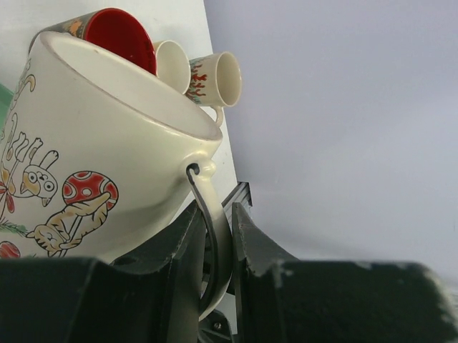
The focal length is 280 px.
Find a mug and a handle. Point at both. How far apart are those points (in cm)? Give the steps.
Mug: pixel (105, 148), depth ≈ 11.2 cm
Handle: pixel (199, 173), depth ≈ 12.9 cm
Difference in the image plane ≈ 3.7 cm
Depth difference = 12.9 - 11.2 = 1.7 cm
Straight-line distance = √(difference in the image plane² + depth difference²) = √(3.7² + 1.7²) = 4.1 cm
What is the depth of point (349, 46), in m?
0.59
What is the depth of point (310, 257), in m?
0.94
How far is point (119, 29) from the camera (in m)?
0.34
